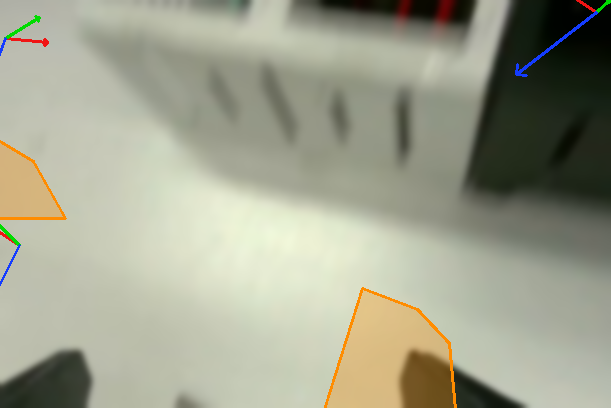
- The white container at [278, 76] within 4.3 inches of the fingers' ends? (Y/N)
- N
